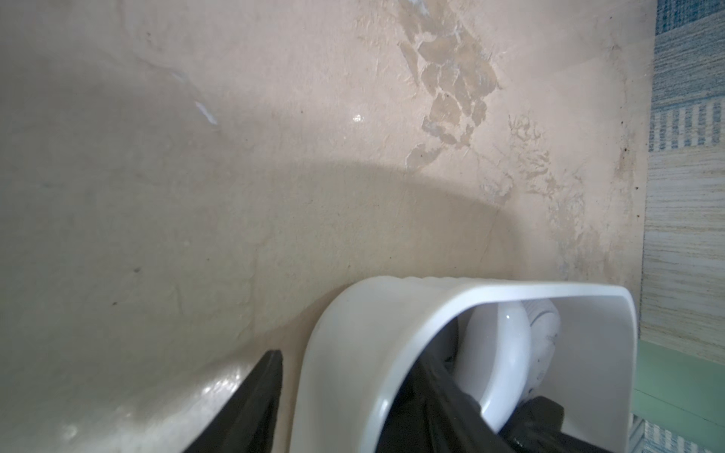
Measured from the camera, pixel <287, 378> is 0.117 metres away.
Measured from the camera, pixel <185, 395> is 0.097 metres away.
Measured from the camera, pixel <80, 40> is 0.080 metres away.
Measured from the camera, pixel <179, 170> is 0.094 metres away.
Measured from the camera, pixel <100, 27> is 0.082 metres away.
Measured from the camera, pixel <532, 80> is 0.218 metres away.
